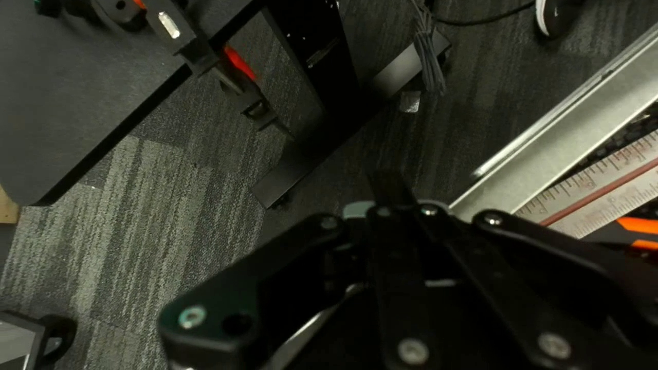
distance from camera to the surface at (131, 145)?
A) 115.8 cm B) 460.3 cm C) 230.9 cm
A) 115.8 cm
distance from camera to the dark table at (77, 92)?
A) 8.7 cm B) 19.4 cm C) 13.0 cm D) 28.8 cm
D) 28.8 cm
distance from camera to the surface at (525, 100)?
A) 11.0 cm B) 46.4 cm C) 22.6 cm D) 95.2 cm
D) 95.2 cm
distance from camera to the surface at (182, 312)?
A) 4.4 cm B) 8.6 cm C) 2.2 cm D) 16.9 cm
B) 8.6 cm
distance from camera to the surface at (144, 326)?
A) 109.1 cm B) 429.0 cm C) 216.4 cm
A) 109.1 cm
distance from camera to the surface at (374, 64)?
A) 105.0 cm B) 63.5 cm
A) 105.0 cm
